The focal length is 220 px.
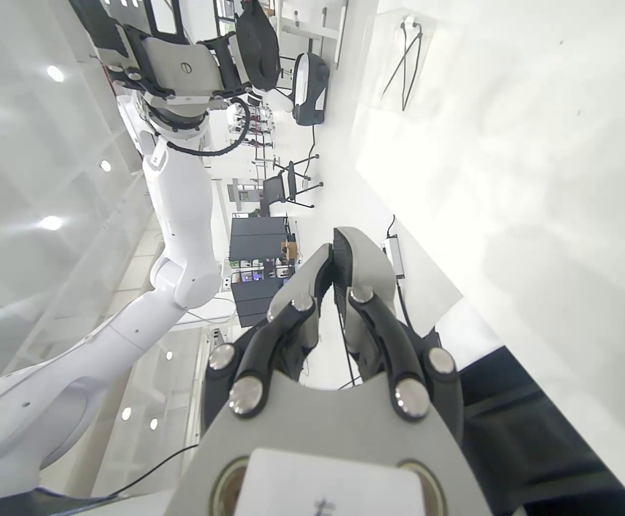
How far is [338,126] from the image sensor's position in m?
2.199

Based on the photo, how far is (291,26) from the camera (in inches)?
72.78

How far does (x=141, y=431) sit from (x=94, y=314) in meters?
2.383

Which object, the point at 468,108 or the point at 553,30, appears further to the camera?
the point at 468,108

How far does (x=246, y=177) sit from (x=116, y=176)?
291.9 cm

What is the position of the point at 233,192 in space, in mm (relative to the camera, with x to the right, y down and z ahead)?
(-2278, -1136, 5034)

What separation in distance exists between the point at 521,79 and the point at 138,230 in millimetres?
7248

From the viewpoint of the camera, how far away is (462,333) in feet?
1.938

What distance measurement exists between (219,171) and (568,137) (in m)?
5.768

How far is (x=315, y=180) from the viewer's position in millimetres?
3036

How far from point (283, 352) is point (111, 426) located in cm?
617.1

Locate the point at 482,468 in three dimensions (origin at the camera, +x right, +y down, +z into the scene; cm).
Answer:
(33.1, 49.7, 47.5)

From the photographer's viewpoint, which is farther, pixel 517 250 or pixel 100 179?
pixel 100 179

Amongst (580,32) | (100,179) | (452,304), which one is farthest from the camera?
(100,179)

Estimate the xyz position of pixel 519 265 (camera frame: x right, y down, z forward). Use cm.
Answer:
(14.8, 1.9, 17.1)

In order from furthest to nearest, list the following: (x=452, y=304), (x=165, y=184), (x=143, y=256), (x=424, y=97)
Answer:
(x=143, y=256), (x=452, y=304), (x=165, y=184), (x=424, y=97)

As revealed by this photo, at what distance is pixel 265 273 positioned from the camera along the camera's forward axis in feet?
14.801

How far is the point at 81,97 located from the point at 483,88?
703.8 cm

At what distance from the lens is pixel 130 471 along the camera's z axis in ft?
11.851

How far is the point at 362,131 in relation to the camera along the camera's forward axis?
15.49 inches

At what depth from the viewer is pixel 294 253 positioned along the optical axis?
4.358m

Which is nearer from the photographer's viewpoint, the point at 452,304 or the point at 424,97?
the point at 424,97

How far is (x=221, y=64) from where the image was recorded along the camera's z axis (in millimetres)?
213
